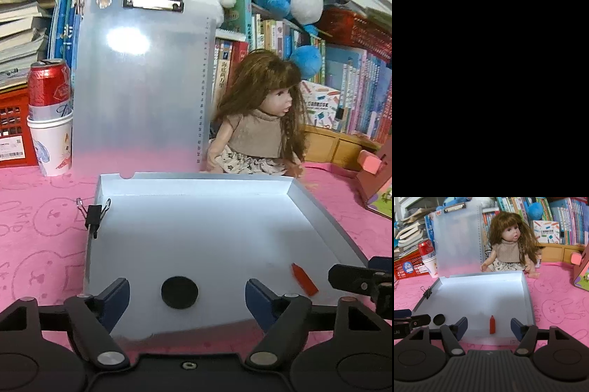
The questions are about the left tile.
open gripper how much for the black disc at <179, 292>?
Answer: 3 cm
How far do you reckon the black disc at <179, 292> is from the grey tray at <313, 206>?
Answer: 24 cm
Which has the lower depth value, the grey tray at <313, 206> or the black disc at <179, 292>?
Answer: the black disc
